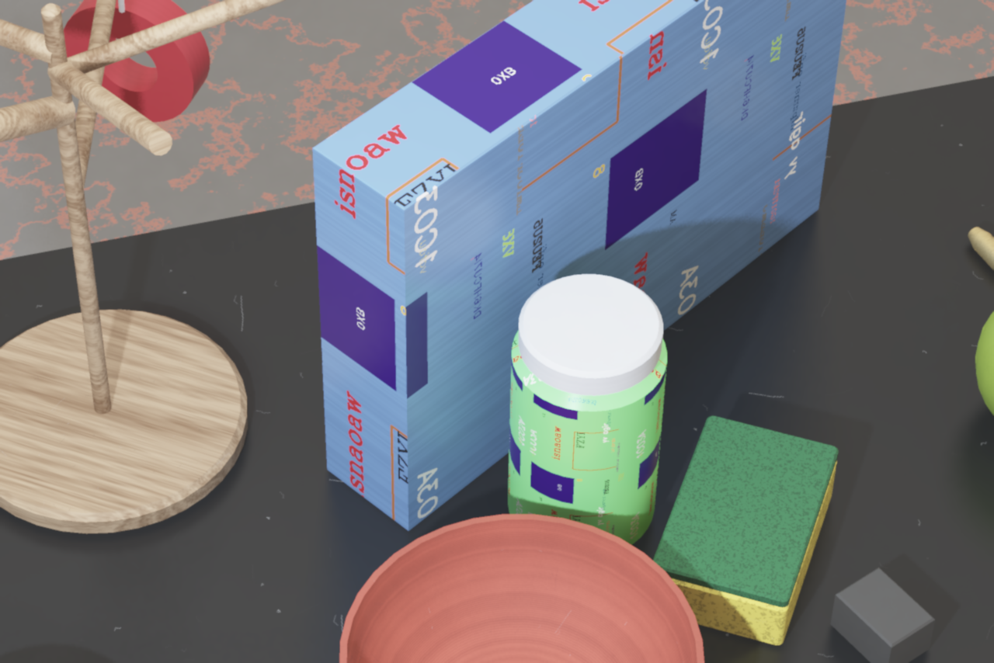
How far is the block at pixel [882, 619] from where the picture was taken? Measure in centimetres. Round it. 122
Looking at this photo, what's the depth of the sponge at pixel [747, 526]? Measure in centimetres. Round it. 125
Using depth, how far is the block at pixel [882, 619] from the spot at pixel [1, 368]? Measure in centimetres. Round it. 44
